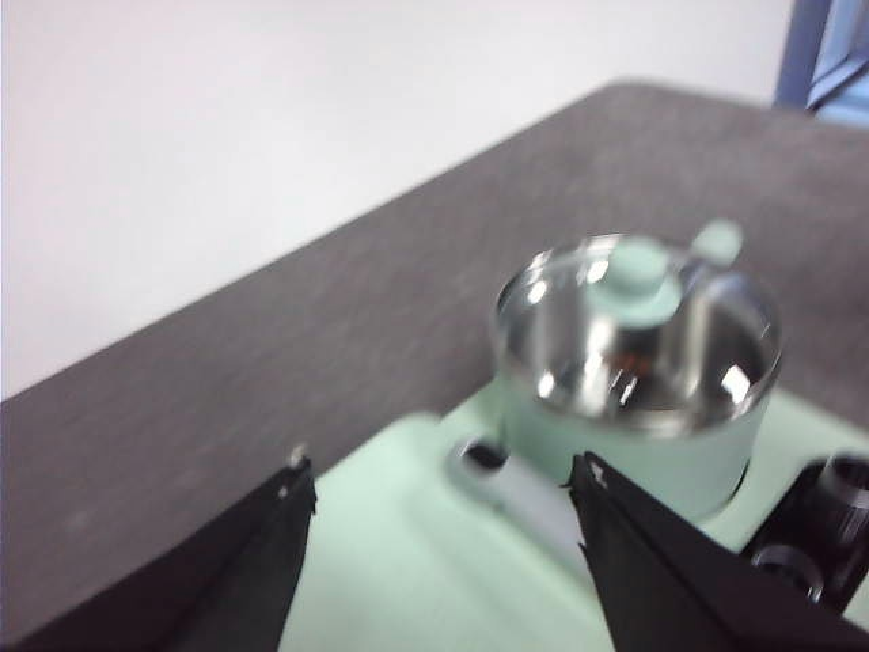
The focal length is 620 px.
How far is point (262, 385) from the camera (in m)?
0.56
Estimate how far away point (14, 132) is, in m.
0.51
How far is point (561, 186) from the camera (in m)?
0.79
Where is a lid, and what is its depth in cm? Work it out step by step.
Position in the image: (626, 304)
Endpoints: (496, 354), (776, 319)
Apparent size = √((776 - 496)² + (354 - 319)²) = 282 px
Real size ≈ 15.4 cm
Depth = focal length · real size / apparent size = 620 · 15.4 / 282 = 33.9 cm
